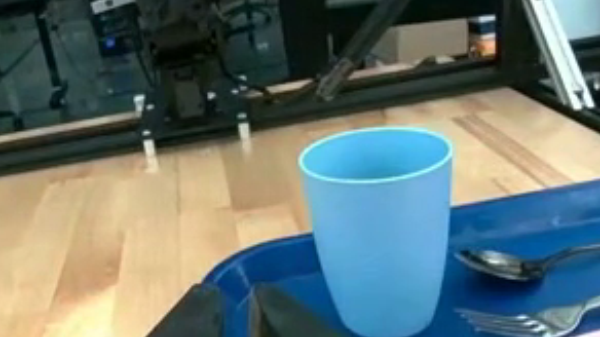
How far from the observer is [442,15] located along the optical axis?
1248mm

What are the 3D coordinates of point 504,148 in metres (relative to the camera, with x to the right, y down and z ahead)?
(0.180, -0.017, 0.651)

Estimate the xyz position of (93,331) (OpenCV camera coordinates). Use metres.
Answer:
(-0.137, 0.109, 0.423)

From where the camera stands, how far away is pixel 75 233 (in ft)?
1.882

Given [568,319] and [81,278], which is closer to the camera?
[568,319]

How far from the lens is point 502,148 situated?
2.139 feet

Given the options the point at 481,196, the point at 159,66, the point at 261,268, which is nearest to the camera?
the point at 261,268

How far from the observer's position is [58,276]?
19.71 inches

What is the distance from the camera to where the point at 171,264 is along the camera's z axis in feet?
1.650

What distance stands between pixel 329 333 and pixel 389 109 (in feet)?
2.439

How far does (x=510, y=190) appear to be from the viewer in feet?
1.844

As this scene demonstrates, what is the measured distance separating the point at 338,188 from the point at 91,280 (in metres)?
0.245

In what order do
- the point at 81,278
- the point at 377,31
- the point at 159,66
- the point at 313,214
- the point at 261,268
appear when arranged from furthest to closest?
the point at 377,31
the point at 159,66
the point at 81,278
the point at 261,268
the point at 313,214

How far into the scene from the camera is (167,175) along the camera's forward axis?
26.76 inches

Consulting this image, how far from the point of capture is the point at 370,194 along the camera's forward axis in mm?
335

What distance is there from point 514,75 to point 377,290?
1.818 ft

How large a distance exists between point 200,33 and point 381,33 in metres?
0.235

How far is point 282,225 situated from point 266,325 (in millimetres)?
457

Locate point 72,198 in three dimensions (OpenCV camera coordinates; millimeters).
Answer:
(-234, 30, 657)

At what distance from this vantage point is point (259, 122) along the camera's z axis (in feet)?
2.599

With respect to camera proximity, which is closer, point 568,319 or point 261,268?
point 568,319

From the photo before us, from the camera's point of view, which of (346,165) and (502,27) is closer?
(346,165)

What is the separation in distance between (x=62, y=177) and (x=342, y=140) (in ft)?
1.466
